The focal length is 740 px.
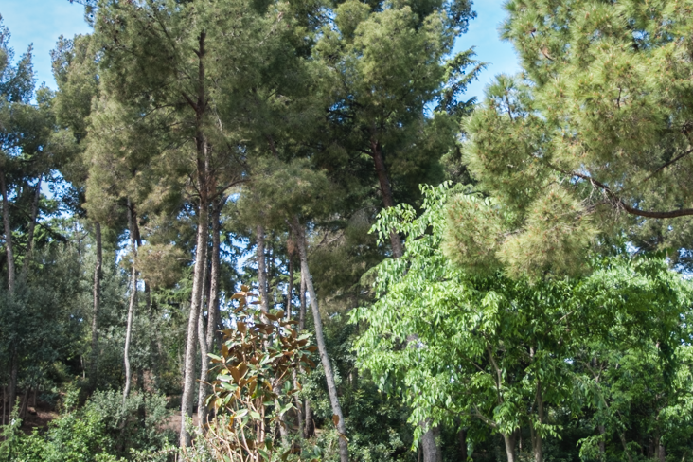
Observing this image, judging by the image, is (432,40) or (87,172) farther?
(87,172)

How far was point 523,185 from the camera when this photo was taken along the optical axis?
28.3ft

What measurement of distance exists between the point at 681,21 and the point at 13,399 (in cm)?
2187

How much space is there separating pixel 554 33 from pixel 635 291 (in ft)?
11.4

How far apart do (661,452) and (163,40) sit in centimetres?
1539

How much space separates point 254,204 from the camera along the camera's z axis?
50.6 feet

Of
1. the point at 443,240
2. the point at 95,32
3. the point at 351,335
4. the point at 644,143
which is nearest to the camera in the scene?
the point at 644,143

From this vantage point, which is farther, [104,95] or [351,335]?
[351,335]

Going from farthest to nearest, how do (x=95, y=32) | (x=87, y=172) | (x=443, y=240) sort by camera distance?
1. (x=87, y=172)
2. (x=95, y=32)
3. (x=443, y=240)

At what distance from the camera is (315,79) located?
16.3m

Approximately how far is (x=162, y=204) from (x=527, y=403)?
39.6ft

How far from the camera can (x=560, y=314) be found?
376 inches

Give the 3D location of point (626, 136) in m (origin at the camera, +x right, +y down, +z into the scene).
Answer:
(2.97, -0.99, 7.54)

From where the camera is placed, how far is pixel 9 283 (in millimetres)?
24456

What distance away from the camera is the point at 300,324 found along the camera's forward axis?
22.6 metres

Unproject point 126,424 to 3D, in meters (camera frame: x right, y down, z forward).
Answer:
(-5.63, 4.97, 21.02)

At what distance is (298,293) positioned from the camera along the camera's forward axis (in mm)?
25319

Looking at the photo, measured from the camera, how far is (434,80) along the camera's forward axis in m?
16.4

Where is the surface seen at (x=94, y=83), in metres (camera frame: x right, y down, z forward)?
(-7.29, -4.37, 22.57)

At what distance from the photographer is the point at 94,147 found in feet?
60.1

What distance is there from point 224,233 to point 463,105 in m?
10.2

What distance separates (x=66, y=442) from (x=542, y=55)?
15495mm

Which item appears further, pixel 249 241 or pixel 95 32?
pixel 249 241
